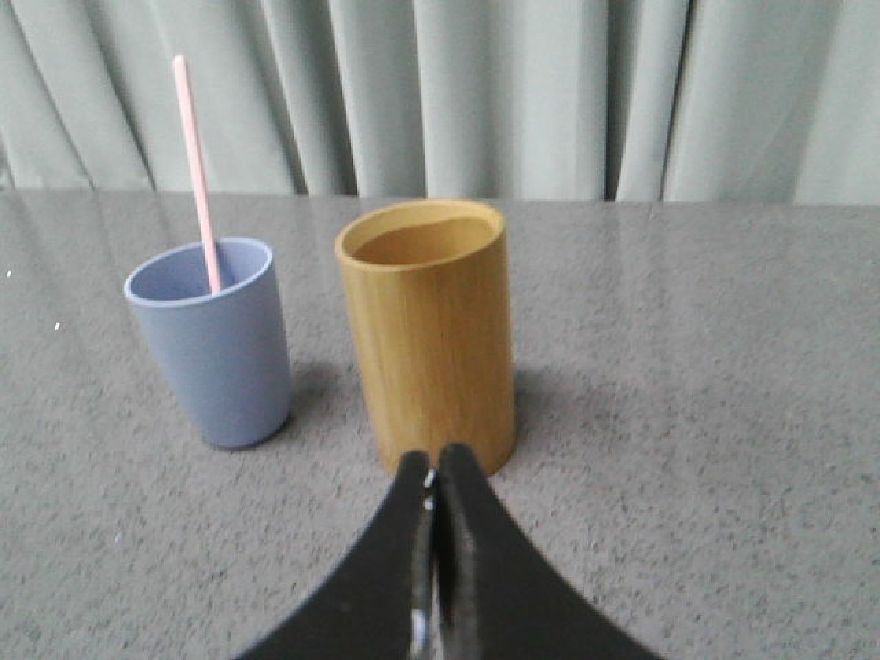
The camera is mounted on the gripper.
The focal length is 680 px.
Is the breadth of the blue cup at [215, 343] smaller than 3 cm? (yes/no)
No.
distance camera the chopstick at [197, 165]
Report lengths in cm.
About 39.9 cm.
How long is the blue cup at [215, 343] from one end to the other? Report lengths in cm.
About 12.2 cm.
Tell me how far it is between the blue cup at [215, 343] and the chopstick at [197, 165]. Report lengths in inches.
About 4.5 in.
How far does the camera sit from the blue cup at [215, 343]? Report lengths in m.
About 0.352 m.
